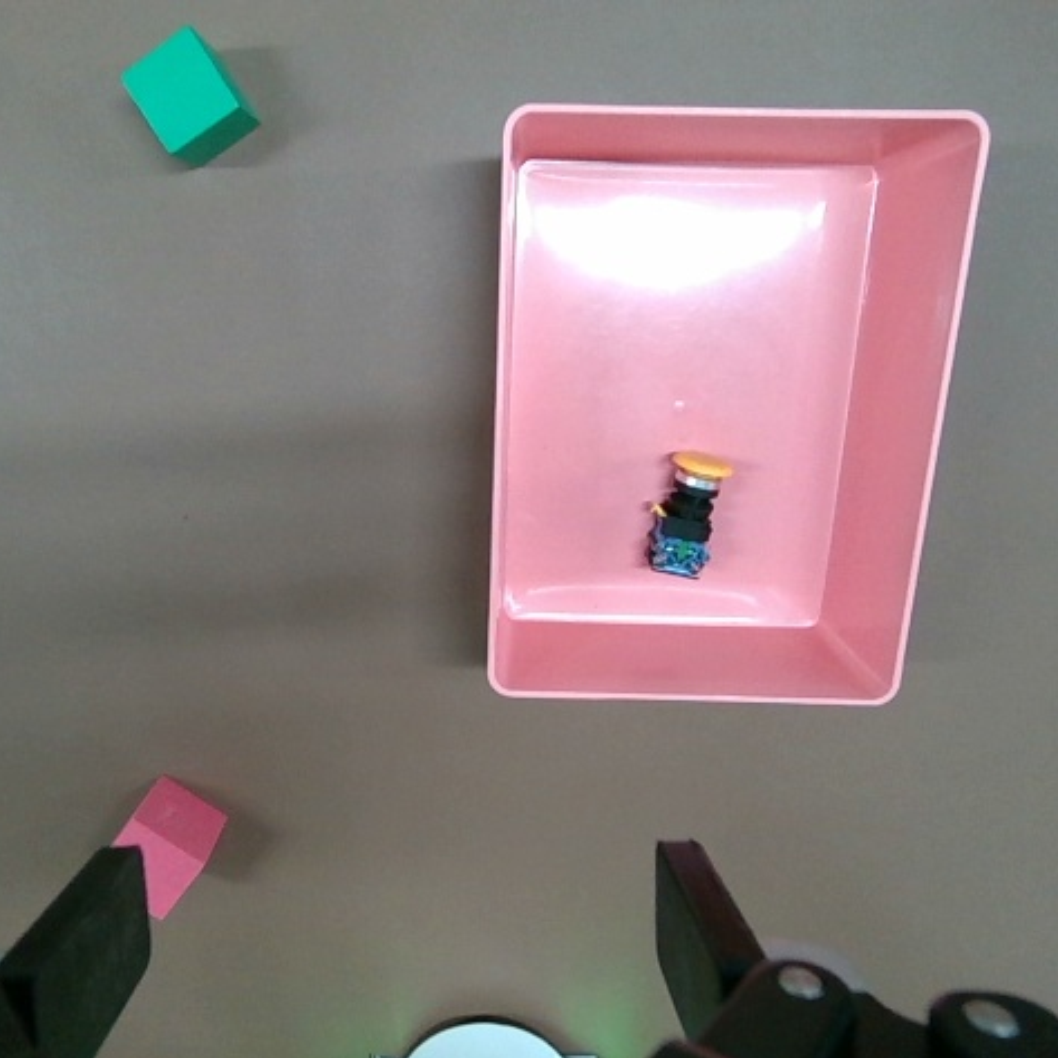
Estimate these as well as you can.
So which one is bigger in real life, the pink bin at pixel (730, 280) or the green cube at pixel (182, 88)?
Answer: The pink bin
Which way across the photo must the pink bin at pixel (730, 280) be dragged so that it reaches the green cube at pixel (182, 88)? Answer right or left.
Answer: Left
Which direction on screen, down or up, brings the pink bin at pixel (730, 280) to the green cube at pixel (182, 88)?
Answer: Up
